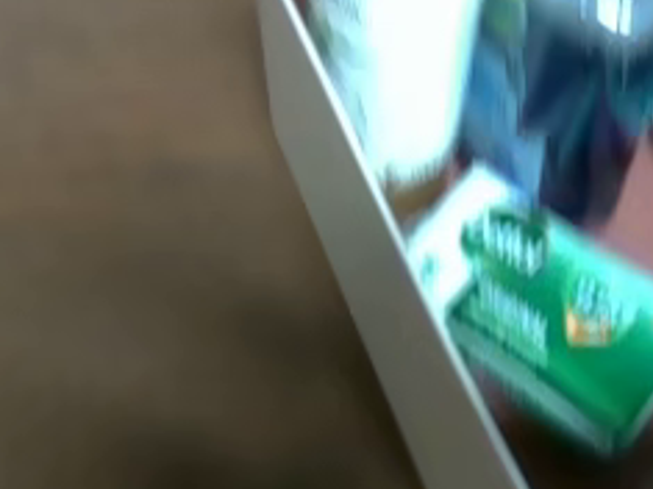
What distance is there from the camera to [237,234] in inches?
12.53

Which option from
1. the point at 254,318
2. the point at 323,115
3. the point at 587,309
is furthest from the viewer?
the point at 254,318

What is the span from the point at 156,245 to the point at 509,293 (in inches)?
4.91

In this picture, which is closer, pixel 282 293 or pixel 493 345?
pixel 493 345

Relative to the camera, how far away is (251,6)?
14.92 inches

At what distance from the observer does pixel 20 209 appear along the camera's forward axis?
1.070 feet

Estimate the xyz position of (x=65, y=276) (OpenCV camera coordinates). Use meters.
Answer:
(-0.090, 0.011, 0.310)

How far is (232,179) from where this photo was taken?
331 millimetres

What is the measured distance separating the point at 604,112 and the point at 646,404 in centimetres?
8.3

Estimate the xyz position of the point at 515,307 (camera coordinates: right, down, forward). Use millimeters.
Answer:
(55, 19, 263)

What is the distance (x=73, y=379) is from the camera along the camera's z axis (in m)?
0.29

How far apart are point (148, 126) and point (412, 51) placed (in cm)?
13.6

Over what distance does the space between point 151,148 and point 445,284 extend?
132 mm

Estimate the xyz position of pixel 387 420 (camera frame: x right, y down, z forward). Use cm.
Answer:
(1.9, 5.5, 27.9)

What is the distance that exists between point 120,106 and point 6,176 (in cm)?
5.1

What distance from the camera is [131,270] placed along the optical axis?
0.31 m

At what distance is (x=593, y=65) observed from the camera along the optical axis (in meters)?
0.24

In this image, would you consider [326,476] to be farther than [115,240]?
No

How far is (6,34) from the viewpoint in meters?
0.37

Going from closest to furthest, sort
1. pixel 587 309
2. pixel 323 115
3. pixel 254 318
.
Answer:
pixel 323 115
pixel 587 309
pixel 254 318

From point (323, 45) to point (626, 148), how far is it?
3.82 inches

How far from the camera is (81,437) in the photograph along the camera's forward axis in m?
0.28

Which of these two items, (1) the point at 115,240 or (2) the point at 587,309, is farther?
(1) the point at 115,240
